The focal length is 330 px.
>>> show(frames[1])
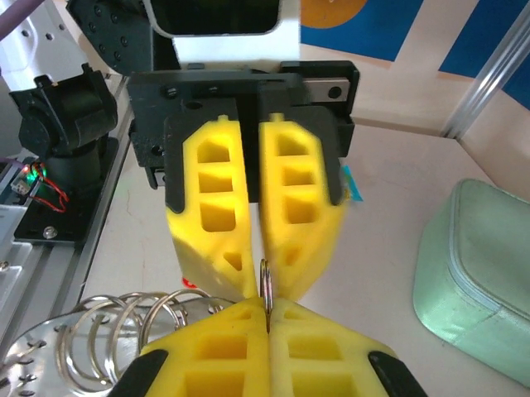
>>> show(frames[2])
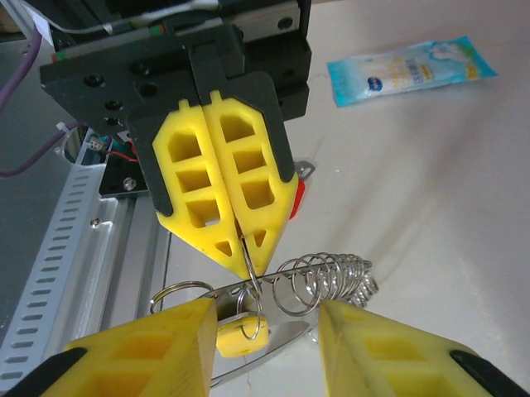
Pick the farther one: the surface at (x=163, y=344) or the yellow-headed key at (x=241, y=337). It would be the yellow-headed key at (x=241, y=337).
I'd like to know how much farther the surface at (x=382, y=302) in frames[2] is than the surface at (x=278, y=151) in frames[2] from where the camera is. Around 5.3 in, I think.
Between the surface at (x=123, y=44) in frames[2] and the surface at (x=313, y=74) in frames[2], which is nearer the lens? Closer: the surface at (x=123, y=44) in frames[2]
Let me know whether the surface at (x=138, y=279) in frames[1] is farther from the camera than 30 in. no
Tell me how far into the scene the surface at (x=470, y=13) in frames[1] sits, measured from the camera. Roughly 24.6 in from the viewpoint.
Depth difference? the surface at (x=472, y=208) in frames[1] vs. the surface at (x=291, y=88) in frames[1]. Depth difference is 11.5 in.
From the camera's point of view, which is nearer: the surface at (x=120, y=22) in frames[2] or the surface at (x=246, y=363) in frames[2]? The surface at (x=120, y=22) in frames[2] sits closer.
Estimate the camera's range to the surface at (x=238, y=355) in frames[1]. Depth: 2.8 in.
